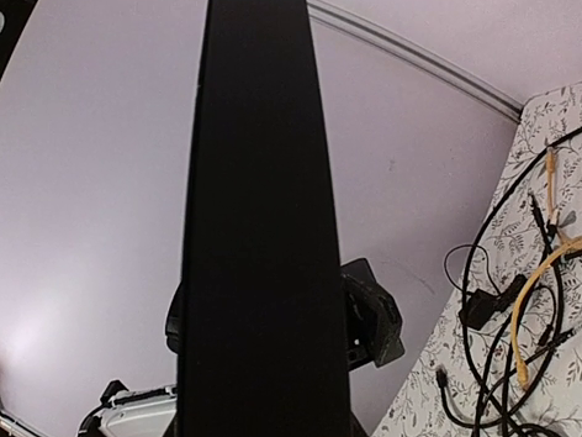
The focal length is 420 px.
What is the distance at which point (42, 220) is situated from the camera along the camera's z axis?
688mm

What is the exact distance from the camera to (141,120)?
0.678 meters

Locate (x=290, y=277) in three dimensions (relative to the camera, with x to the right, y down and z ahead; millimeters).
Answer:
(0, 9, 66)

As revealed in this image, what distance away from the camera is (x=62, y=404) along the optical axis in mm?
729

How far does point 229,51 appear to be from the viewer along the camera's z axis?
0.282ft

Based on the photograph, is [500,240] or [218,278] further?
[500,240]

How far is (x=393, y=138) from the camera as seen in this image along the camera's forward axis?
2.297 ft

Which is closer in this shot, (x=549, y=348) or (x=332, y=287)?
(x=332, y=287)

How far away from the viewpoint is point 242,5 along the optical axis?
0.305 ft

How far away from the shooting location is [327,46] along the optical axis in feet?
2.225

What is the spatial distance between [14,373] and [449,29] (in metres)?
1.046

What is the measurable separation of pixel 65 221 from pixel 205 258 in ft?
2.422

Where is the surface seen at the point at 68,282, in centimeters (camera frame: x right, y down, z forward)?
(-41.2, 12.3, 70.2)

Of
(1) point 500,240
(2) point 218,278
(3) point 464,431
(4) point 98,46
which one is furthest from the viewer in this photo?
(4) point 98,46

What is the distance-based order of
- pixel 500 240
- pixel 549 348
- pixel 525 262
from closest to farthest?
pixel 549 348 < pixel 525 262 < pixel 500 240

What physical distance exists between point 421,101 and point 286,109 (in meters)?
0.682

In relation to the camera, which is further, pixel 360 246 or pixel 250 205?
pixel 360 246

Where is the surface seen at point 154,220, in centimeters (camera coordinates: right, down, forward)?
(-23.3, 0.4, 69.6)

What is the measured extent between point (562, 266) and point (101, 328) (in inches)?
29.36

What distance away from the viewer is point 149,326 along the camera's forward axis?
2.349 feet

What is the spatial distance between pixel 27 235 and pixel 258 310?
79.7 cm

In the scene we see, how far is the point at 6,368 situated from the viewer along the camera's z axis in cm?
71.7

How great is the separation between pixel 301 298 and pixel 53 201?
75.9 centimetres
